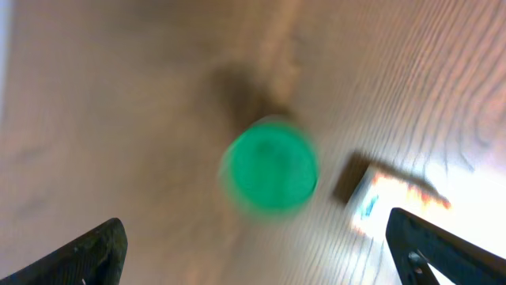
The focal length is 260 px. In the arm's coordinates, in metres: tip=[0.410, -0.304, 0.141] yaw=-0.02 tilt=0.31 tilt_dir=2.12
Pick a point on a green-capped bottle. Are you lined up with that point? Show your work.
Green-capped bottle: at (269, 165)
Spot straight below the gripper: (270, 174)
Gap right in the picture ≈ 0.000 m
Gap up in the picture ≈ 0.006 m
Picture right, in the arm's axes = (cos(yaw), sin(yaw)) = (cos(-0.02), sin(-0.02)) = (1.000, -0.020)
Picture up, in the arm's axes = (-sin(yaw), cos(yaw)) = (0.020, 1.000)
Move = gap right × picture right + gap up × picture up = 0.000 × (1.000, -0.020) + 0.006 × (0.020, 1.000) = (0.000, 0.006) m
New position = tip + move = (0.410, -0.304) + (0.000, 0.006) = (0.410, -0.298) m
Distance to move = √(0.000² + 0.006²) = 0.006 m
Lined up (within 0.02 m)? 0.006 < 0.02, so yes
